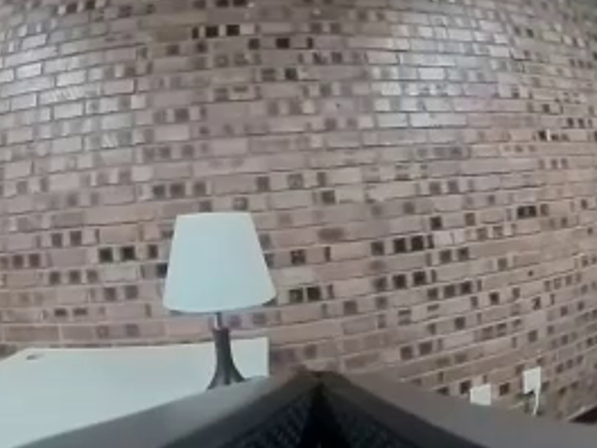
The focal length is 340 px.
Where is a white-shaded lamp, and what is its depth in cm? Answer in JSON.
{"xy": [215, 261], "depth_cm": 56.5}
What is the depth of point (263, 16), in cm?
110.0
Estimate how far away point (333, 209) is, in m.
1.074
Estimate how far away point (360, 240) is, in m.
1.078
